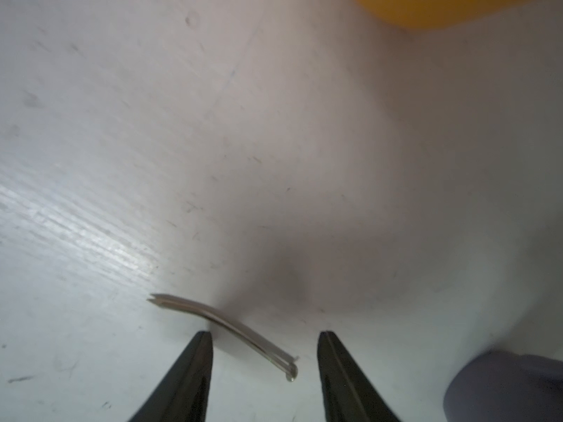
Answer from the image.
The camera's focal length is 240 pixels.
The point at [313, 356] — depth in m? Round it. -> 0.12 m
How far away does the point at [8, 401] sit from the point where this was shot in m? Round it. -> 0.08 m
Give the depth of the point at [132, 397] relative to the camera. I need it in m. Round it. -> 0.10 m
What depth does the camera see the point at [171, 240] at in m? Round it. -> 0.08 m
Under 0.04 m from the camera, the point at [196, 118]? -> no
How far from the camera would you say the point at [217, 238] is in m? Round it. -> 0.09 m
Let me know the depth of the point at [108, 84]. I need it in m. Round it. -> 0.06 m
Give me the direct distance from the point at [217, 238] to the point at [132, 397]. I need it in m. Round it. -> 0.08 m
